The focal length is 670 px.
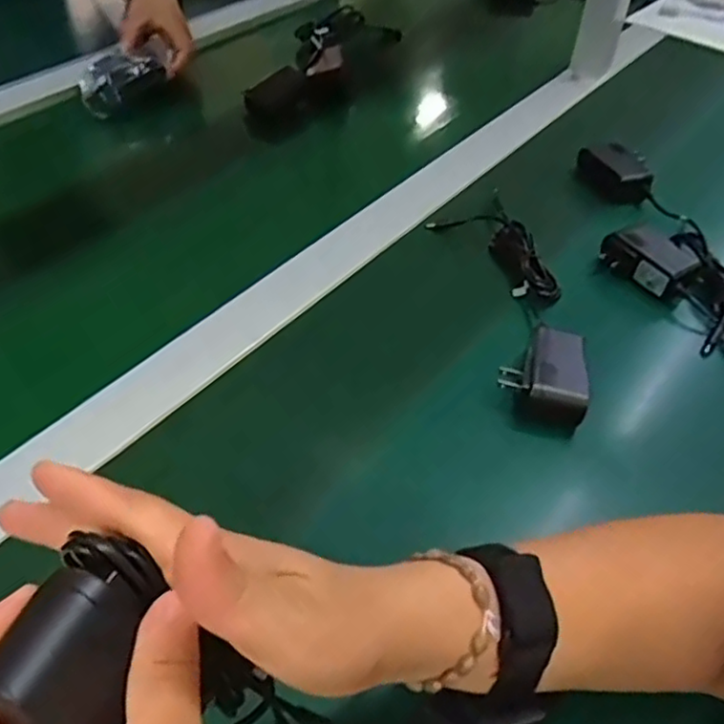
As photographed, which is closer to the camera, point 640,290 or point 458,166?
point 640,290

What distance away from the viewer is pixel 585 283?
1.913ft

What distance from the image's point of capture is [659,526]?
1.039 feet

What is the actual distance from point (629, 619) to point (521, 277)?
1.020 ft

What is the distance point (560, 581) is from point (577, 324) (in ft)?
1.065

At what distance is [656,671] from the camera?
12.34 inches

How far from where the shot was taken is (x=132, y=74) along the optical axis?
29.58 inches

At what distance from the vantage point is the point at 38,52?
111.2 cm

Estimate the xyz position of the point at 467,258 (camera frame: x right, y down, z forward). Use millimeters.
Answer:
(93, -91, 594)

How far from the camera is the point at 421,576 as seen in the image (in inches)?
10.13

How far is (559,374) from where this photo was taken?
46.5cm

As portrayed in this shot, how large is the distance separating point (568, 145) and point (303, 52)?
0.399m

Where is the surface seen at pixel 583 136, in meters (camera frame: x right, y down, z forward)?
(0.231, -0.236, 0.703)

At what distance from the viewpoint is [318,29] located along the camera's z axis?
0.893 meters

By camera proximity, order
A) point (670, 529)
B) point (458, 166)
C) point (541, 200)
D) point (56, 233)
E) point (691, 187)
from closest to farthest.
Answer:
1. point (670, 529)
2. point (541, 200)
3. point (56, 233)
4. point (458, 166)
5. point (691, 187)

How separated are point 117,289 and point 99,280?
0.021 metres

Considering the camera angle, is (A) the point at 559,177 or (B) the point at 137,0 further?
(B) the point at 137,0

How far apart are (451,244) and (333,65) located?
0.348 m

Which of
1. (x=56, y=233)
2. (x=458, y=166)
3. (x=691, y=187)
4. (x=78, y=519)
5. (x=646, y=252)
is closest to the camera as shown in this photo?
(x=78, y=519)

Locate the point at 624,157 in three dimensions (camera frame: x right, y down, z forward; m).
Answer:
(0.260, -0.203, 0.668)

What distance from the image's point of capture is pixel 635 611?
0.312 meters

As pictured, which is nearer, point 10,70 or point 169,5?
point 169,5

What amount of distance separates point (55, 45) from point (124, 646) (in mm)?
1192
